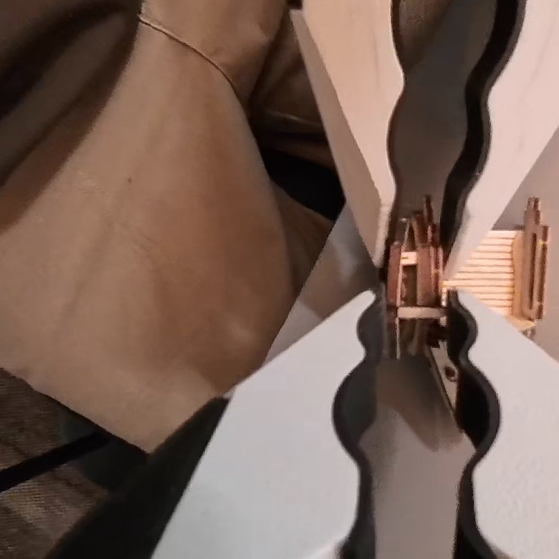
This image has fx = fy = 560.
Find out if the point at (517, 195) is farther than 71 mm from the camera
Answer:
yes
Find out if the point at (463, 444) is farther than 430 mm from the camera
Answer:
no
Find out if the point at (189, 81) is farther than 700 mm from the camera
Answer:
no
Find out if the point at (121, 53) is farther than 450 mm from the camera
Answer:
no
Find out if the point at (197, 203) is farther than 500 mm from the camera
Answer:
no
Find out if the point at (195, 92) is farther than 200 mm from the camera
Answer:
yes
How far off is the point at (239, 157) from whoever took this picture (mm)?
Answer:
328 mm
